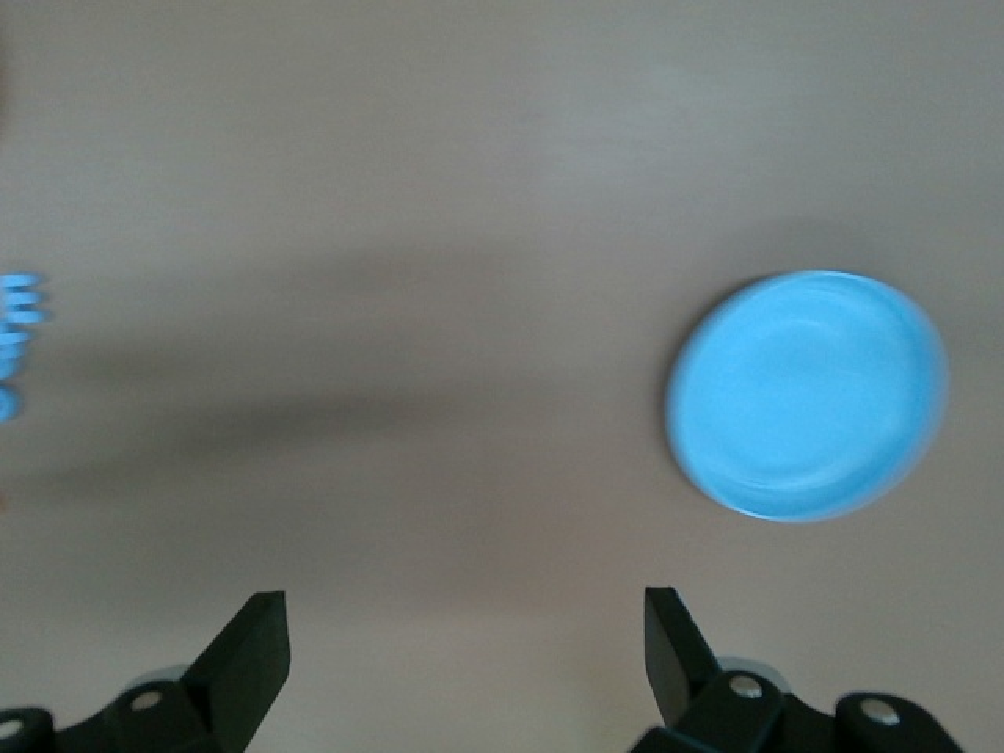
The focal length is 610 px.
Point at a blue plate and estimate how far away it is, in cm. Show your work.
Position in the image: (807, 392)
Opposite edges: (766, 518), (847, 274)
Apparent span = √((847 − 766)² + (518 − 274)²) = 257 px
Physical span ≈ 19.7 cm
Distance = focal length × physical span / apparent span = 610 × 19.7 / 257 = 46.8 cm
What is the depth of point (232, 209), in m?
0.432
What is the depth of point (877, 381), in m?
0.459
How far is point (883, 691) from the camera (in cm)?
55.9
